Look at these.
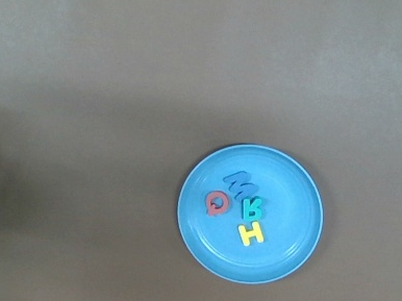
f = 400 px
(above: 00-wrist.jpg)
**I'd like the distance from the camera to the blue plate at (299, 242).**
0.559 metres

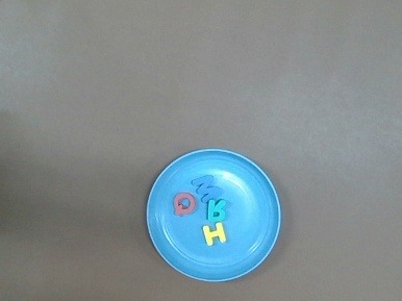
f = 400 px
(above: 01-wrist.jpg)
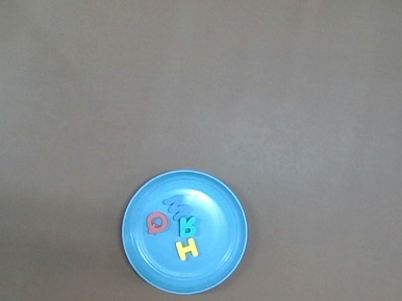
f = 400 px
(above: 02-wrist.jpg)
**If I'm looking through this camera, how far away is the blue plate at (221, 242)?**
0.657 metres

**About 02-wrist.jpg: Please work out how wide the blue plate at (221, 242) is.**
0.199 metres

